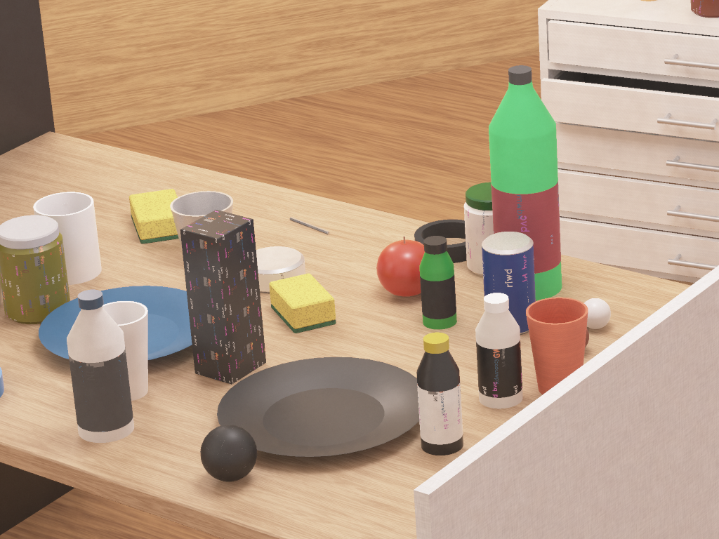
Question: Quick one: the surface at (x=298, y=187) or the bottle seen at (x=99, y=373), which is farther out from the camera?
Answer: The surface at (x=298, y=187).

Question: How much distance separates the camera from the ball seen at (x=228, y=453)? Round it. Spell it out.
Answer: Three hundred two centimetres.

Question: How long would a straight line from the bottle seen at (x=99, y=373) to the surface at (x=230, y=142) be? Round it. Spell it out.
Answer: Two hundred sixty-two centimetres.

Question: Give the 3D distance separating the ball seen at (x=228, y=453) and the surface at (x=391, y=518). Round it. Spell it out.
Answer: Twenty-one centimetres.

Question: How far off is the surface at (x=17, y=234) from whoever took this picture? Round it. Spell it out.
Answer: Three hundred forty-five centimetres.

Question: What's the camera's distance to the surface at (x=169, y=223)? Round it. Spell it out.
Answer: Three hundred seventy centimetres.

